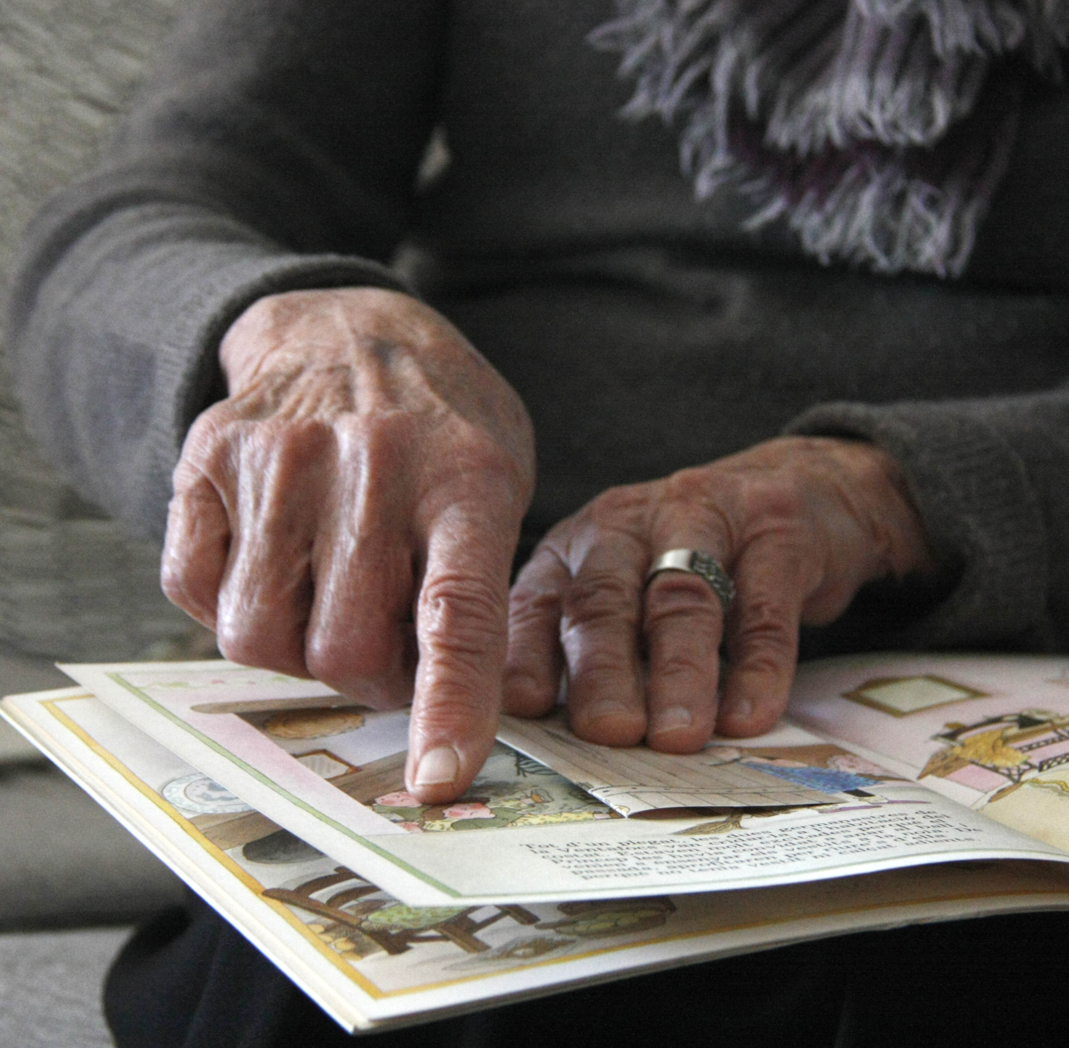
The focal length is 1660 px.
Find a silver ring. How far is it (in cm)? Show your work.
Location: (697, 569)
Endpoints: (659, 556), (733, 588)
Size in pixels = √((733 - 659)² + (588 - 556)²) = 81 px
Physical size ≈ 2.0 cm
Distance from the camera = focal length · physical size / size in pixels = 1660 · 2.0 / 81 = 41.0 cm
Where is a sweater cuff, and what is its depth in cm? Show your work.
Location: (959, 514)
Endpoints: (895, 405), (1027, 630)
Size in pixels = √((1027 - 895)² + (630 - 405)²) = 261 px
Physical size ≈ 7.2 cm
Distance from the camera = focal length · physical size / size in pixels = 1660 · 7.2 / 261 = 45.8 cm
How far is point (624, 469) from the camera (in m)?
0.563
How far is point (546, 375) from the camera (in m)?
0.577
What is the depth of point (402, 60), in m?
0.607
